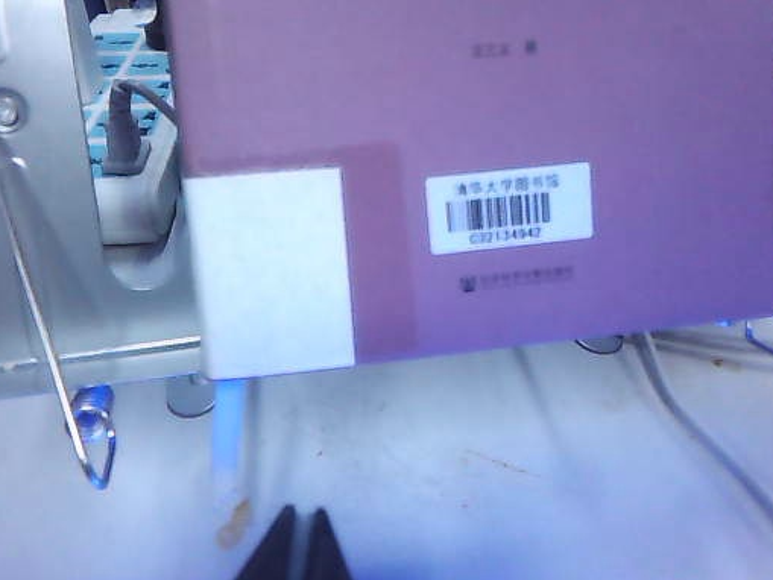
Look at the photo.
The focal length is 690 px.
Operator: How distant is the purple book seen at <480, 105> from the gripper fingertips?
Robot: 0.098 meters
